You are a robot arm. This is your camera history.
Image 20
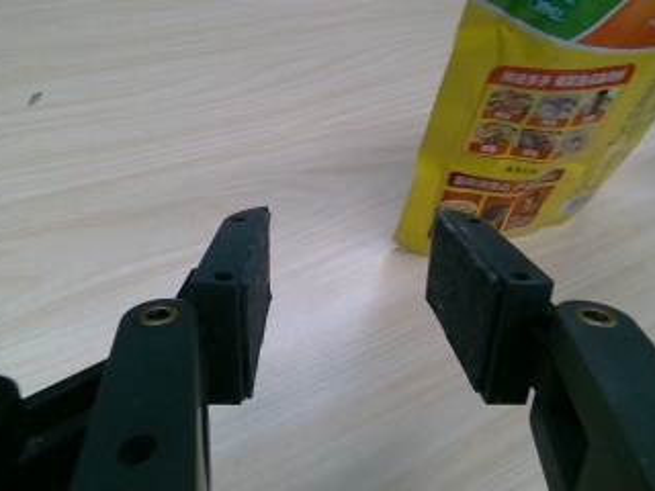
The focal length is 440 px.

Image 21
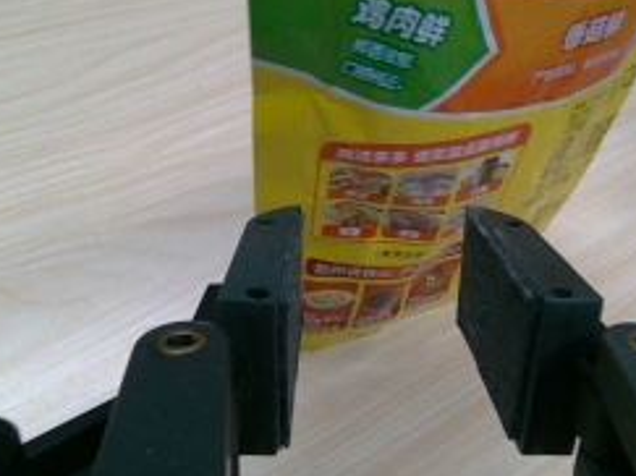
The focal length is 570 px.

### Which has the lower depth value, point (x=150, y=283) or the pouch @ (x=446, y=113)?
The pouch @ (x=446, y=113).

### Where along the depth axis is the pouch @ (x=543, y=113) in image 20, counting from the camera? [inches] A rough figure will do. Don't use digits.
Six inches.

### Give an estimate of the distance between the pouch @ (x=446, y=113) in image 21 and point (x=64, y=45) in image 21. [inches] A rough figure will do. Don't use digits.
Nine inches.

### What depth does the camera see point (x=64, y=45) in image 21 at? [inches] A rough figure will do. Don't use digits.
Eleven inches.

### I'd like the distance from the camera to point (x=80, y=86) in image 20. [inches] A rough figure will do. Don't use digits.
Eleven inches.

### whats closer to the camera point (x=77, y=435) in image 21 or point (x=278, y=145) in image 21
Point (x=77, y=435) in image 21.

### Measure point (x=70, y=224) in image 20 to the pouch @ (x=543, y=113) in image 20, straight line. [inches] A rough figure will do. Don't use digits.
Eight inches.

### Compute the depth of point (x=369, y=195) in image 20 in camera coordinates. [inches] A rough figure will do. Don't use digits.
Nine inches.

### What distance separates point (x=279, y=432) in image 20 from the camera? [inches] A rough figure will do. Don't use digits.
Six inches.

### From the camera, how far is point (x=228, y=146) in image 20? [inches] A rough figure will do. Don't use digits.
Ten inches.

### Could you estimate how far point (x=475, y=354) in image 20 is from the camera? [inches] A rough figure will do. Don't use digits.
Three inches.

